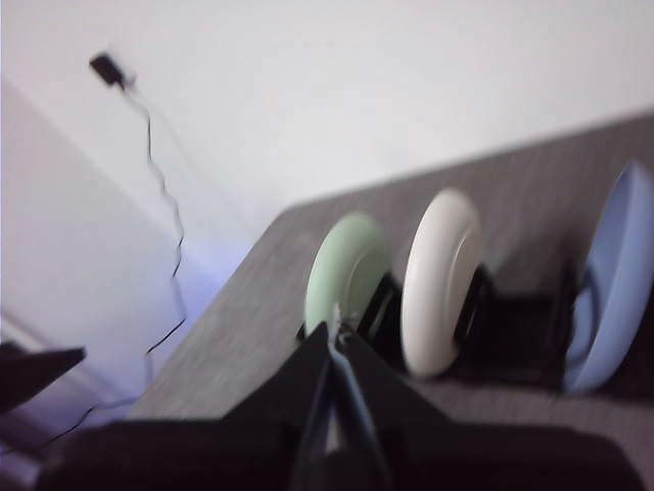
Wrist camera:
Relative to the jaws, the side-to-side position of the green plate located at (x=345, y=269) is 1.4 cm to the right.
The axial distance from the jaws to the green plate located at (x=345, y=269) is 38.4 cm.
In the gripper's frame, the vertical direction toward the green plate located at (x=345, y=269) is down.
